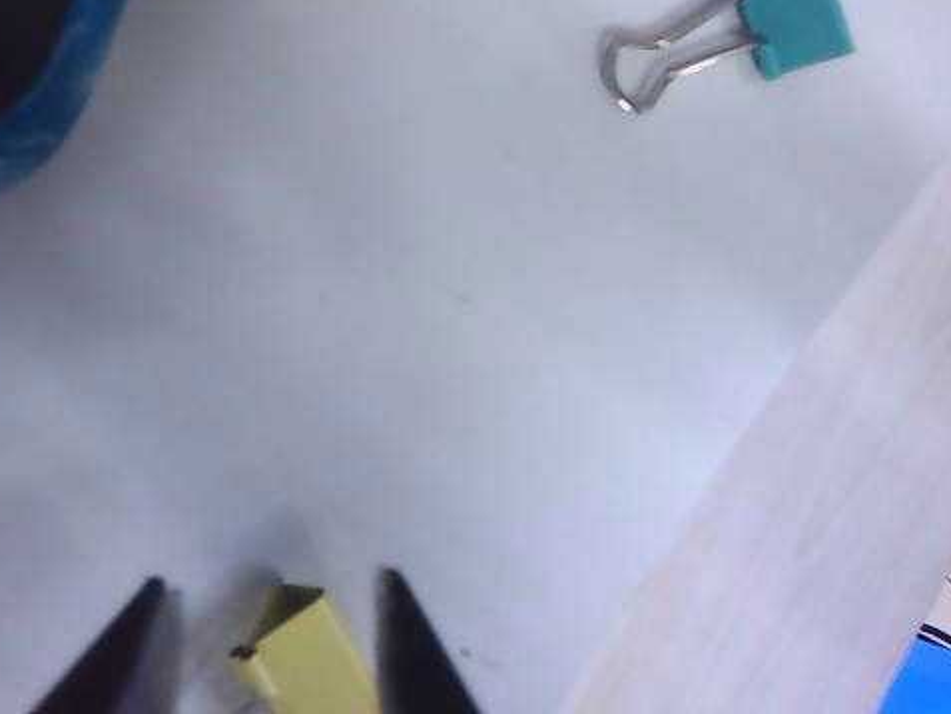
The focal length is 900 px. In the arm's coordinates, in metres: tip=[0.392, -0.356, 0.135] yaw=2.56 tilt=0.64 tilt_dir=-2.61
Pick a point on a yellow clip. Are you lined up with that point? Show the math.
Yellow clip: pixel (306, 661)
Where the gripper would land if lowered straight down: (207, 495)
Offset right in the picture: about 0.015 m
Offset up in the picture: about -0.023 m
Picture right, in the arm's axes = (cos(yaw), sin(yaw)) = (cos(2.56), sin(2.56)) = (-0.836, 0.549)
Picture up, in the arm's axes = (-sin(yaw), cos(yaw)) = (-0.549, -0.836)
Move = offset right * picture right + offset up * picture up = 0.015 * (-0.836, 0.549) + (-0.023) * (-0.549, -0.836) = (0.000, 0.027) m
Goal = tip + move = (0.392, -0.356) + (0.000, 0.027) = (0.392, -0.329) m
Distance to move = sqrt(0.000^2 + 0.027^2) = 0.027 m
Lined up (within 0.02 m)? 0.027 >= 0.02, so no
